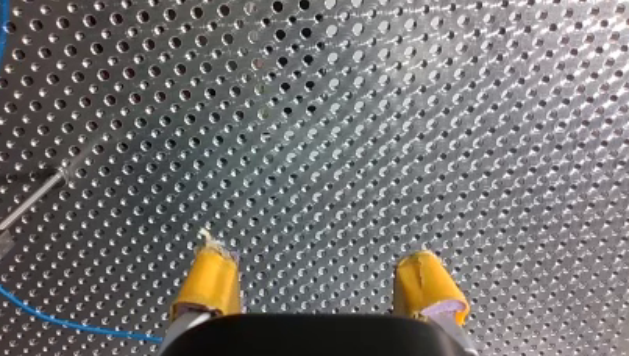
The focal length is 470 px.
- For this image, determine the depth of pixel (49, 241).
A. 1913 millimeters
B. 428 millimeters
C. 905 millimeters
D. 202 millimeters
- B.
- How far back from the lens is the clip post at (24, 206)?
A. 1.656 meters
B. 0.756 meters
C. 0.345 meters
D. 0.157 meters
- C.
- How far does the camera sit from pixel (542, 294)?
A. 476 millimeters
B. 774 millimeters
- A.
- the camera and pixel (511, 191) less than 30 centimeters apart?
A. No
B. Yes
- A.
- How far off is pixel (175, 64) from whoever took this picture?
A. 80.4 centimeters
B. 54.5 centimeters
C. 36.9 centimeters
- C.
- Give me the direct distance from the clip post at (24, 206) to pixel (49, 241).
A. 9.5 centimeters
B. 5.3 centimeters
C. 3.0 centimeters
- A.
